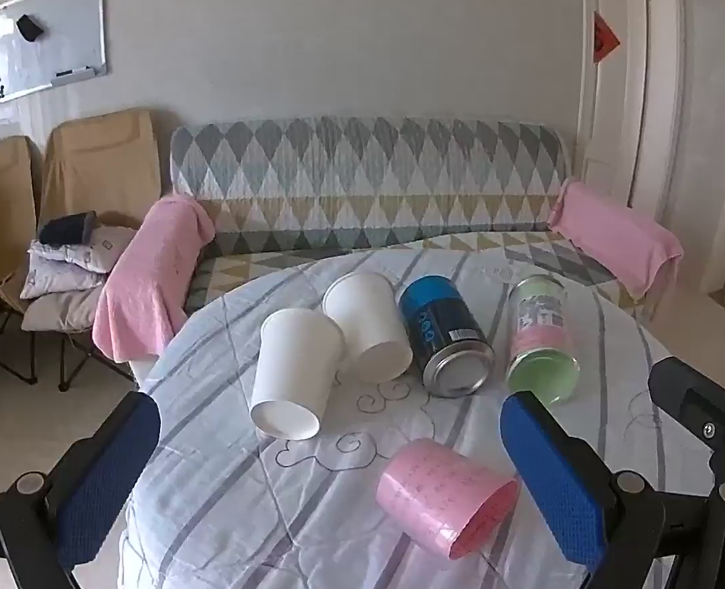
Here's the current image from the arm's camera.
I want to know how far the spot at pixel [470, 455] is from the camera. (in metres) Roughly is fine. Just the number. 0.3
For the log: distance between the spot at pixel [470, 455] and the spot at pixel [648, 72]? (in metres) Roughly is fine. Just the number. 2.9
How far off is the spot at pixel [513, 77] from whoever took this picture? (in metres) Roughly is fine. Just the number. 1.5
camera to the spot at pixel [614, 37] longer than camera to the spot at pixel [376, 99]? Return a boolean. true
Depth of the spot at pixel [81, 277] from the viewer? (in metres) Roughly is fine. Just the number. 1.1
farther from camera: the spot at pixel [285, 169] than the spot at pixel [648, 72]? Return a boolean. false
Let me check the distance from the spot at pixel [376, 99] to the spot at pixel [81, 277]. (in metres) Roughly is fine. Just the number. 1.2
